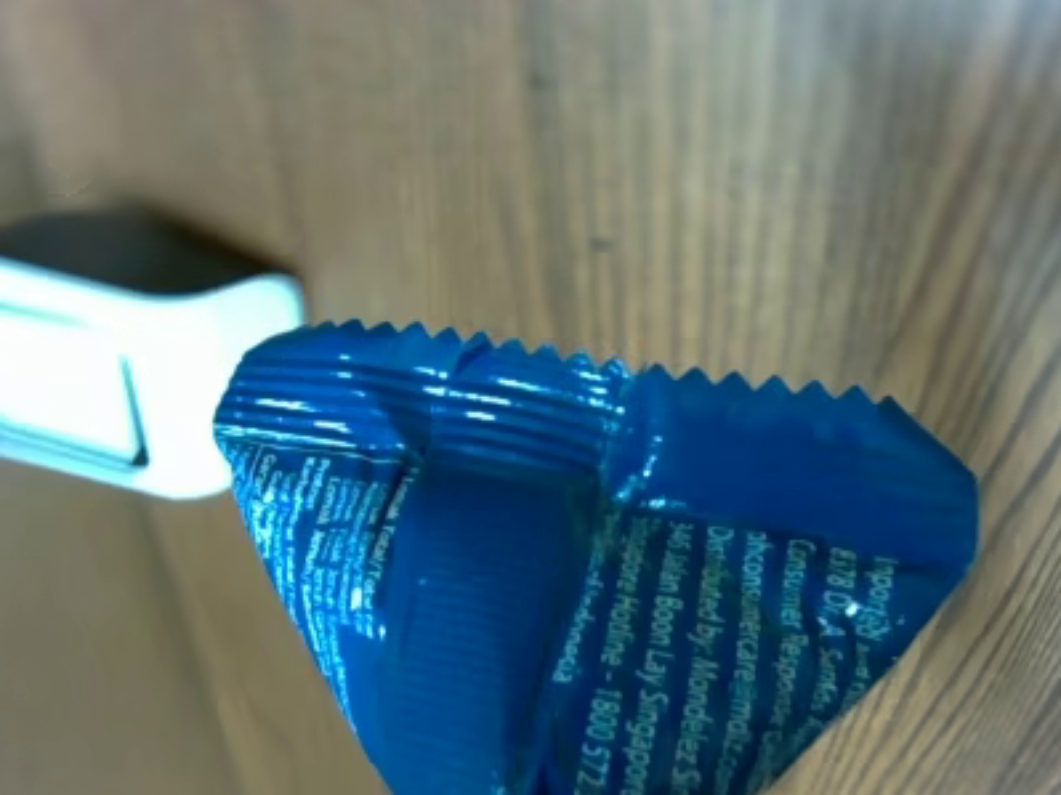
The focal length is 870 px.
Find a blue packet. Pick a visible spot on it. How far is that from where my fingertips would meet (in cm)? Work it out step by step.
Where the fingertips would meet: pixel (548, 789), depth ~ 9.5 cm
Blue packet: pixel (615, 565), depth ~ 7.2 cm
Forward = object depth - fingertip depth = 7.2 - 9.5 = -2.3 cm
Right of the fingertips ~ 0.6 cm
Down from the fingertips ~ -2.7 cm
Distance = sqrt(forward**2 + right**2 + down**2) = sqrt((-2.3)**2 + 0.6**2 + (-2.7)**2) = 3.6 cm
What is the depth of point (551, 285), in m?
0.268
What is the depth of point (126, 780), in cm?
60.8
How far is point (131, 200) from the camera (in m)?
0.363
